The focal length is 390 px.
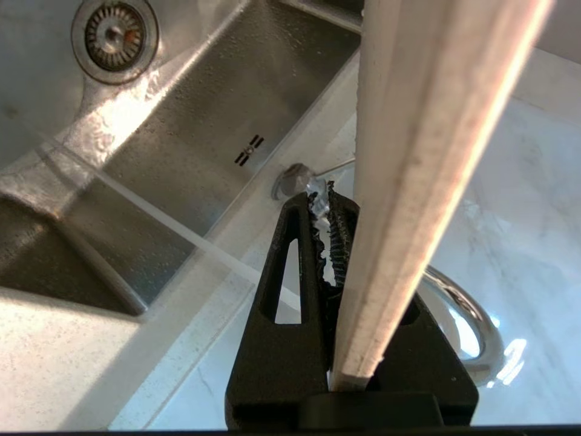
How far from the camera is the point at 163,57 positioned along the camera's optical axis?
1.788ft

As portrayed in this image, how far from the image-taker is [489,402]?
457 millimetres

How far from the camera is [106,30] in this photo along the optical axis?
0.468 meters

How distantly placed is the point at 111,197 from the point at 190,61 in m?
0.230

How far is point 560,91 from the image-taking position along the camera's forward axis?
59.1cm

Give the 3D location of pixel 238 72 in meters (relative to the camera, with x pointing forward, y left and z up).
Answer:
(0.569, 0.076, 0.212)

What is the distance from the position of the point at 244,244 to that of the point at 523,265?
14.59 inches

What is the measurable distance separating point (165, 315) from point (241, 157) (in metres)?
0.226

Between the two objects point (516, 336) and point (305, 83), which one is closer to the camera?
point (516, 336)

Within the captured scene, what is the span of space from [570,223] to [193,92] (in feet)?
1.802

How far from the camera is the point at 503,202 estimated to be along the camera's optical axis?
54.4cm

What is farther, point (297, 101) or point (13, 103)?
point (297, 101)

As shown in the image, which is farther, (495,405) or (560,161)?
(560,161)

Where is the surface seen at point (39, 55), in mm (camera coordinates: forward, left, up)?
(424, 276, 178)

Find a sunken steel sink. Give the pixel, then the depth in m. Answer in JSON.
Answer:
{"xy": [189, 151], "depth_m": 0.539}

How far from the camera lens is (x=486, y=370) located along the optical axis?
13.46 inches

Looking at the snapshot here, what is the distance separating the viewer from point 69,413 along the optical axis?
42.7cm

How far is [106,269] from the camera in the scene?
50.0cm
